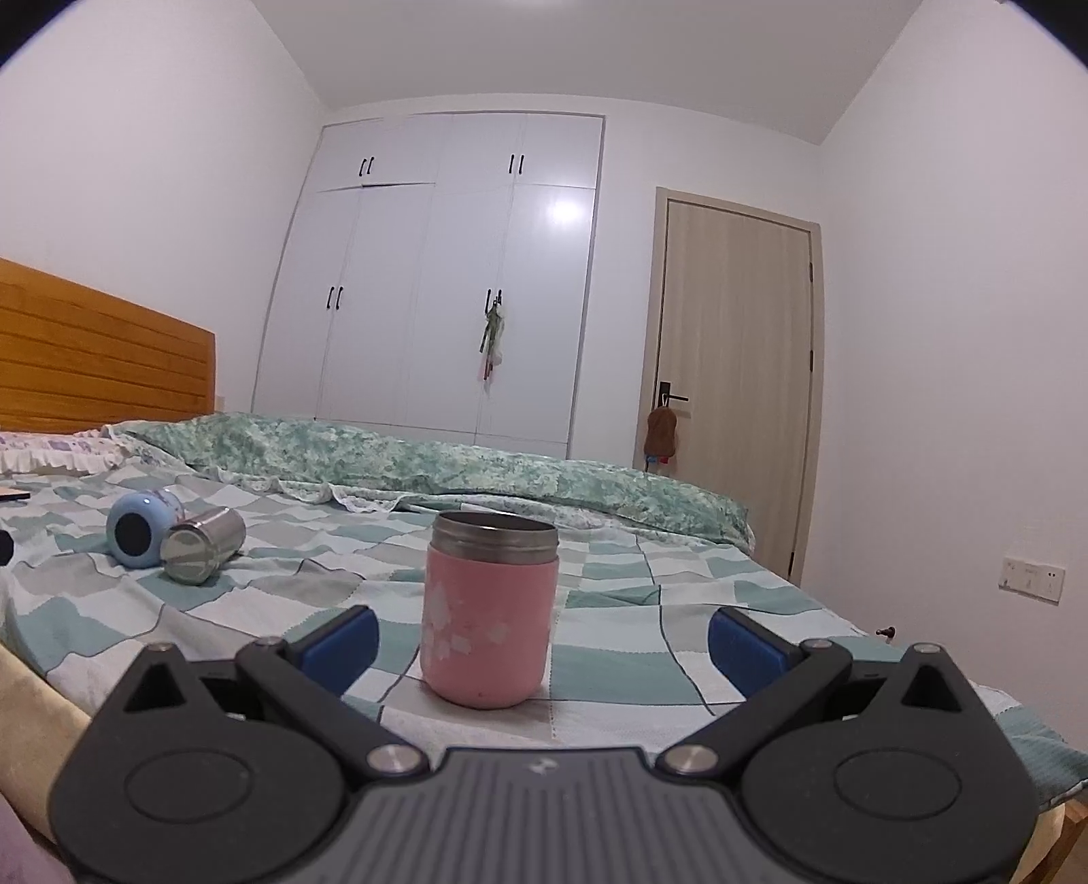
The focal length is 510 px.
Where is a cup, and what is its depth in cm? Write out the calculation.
Position in the image: (493, 569)
Edges: (423, 604), (551, 617)
Size in the image = √((551 - 423)² + (617 - 604)²) = 129 px
Real size ≈ 7.8 cm
Depth = focal length · real size / size in the image = 510 · 7.8 / 129 = 30.8 cm
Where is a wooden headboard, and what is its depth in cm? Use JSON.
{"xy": [141, 372], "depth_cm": 146.9}
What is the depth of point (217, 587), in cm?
40.7
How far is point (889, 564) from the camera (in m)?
1.609
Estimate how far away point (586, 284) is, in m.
2.311
